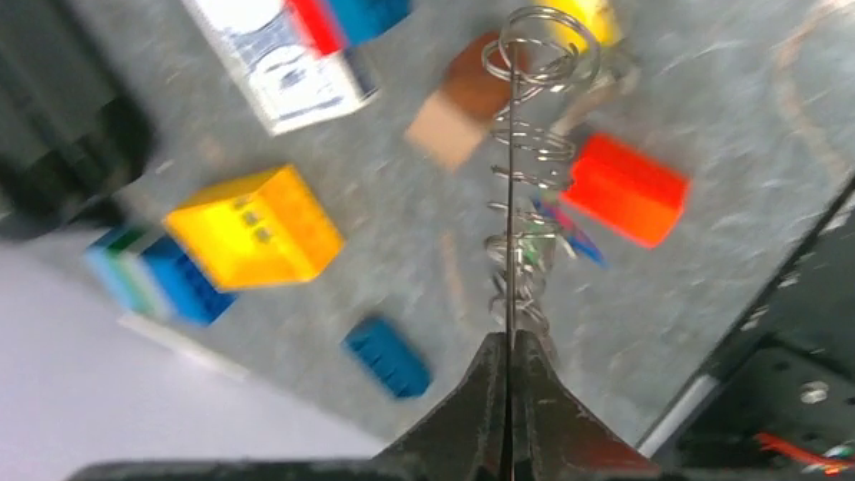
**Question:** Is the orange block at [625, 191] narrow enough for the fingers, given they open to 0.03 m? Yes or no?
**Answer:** No.

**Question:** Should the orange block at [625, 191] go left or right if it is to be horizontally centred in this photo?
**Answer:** Left.

